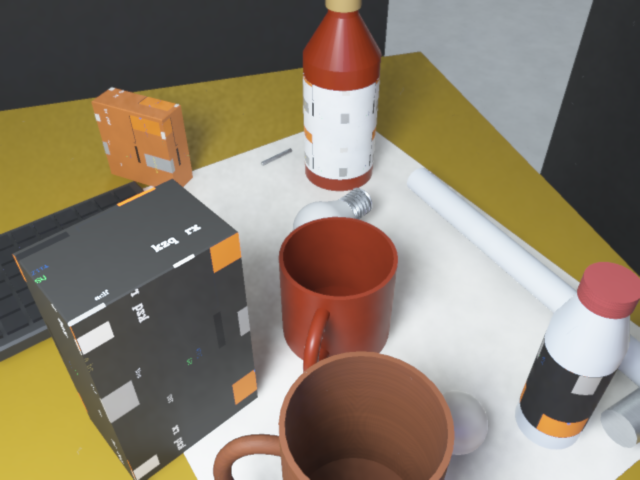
> How far does the camera sit from the box @ (148, 321)?
a. 12 inches
b. 7 inches
a
> How far does the camera sit from the point at (492, 441)?
a. 26 inches
b. 16 inches
c. 10 inches
b
> How far does the camera sit from the bottle @ (578, 356)?
a. 13 inches
b. 6 inches
a
> How far does the camera sit from the mug @ (336, 271)?
a. 19 inches
b. 11 inches
a
> How far does the camera sit from the point at (365, 95)?
a. 10 inches
b. 21 inches
b
> How far does the camera sit from the point at (342, 418)?
a. 30 inches
b. 14 inches
c. 66 inches
b
